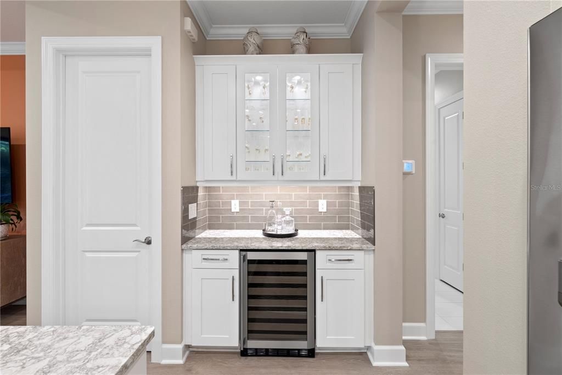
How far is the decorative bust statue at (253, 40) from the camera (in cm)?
304.3
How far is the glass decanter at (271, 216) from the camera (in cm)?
318.8
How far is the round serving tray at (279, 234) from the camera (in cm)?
292.6
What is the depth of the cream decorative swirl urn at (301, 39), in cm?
303.9
